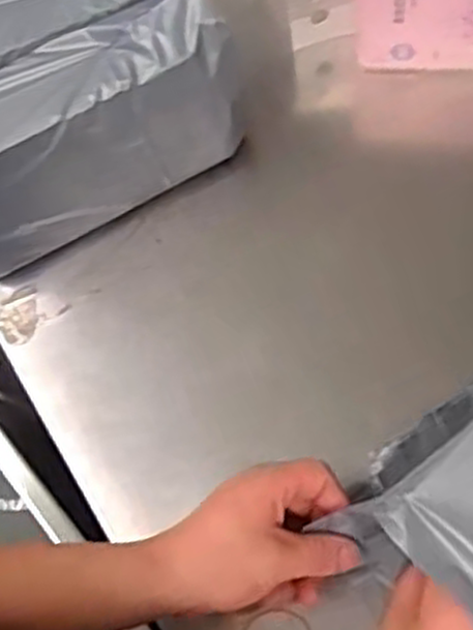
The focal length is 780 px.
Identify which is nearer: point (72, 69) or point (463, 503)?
point (463, 503)

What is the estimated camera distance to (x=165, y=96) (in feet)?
1.94

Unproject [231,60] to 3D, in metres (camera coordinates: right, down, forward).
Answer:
(-0.004, -0.201, 0.598)

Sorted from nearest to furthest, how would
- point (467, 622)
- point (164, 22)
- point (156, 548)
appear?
point (467, 622), point (156, 548), point (164, 22)

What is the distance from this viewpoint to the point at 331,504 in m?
0.52

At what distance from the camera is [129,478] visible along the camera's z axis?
23.65 inches

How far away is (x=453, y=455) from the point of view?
465 mm

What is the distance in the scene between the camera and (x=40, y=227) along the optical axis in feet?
2.11

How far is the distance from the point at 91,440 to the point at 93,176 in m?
0.20

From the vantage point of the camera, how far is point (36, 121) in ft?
1.85

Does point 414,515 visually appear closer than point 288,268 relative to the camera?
Yes

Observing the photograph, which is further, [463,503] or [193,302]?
[193,302]

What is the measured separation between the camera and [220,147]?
0.66 m

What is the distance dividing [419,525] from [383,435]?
5.17 inches

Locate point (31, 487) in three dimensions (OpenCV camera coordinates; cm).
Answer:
(-16.5, 13.7, 67.4)

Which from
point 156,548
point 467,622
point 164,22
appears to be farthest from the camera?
point 164,22

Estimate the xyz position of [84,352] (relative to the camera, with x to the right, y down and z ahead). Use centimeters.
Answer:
(-12.0, 2.7, 63.9)

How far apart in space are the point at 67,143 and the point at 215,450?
0.837ft

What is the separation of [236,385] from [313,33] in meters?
0.34

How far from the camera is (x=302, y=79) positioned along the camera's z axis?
0.79 metres

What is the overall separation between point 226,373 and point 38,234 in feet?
0.64

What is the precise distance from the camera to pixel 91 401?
619 millimetres

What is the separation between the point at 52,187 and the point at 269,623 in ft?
1.15
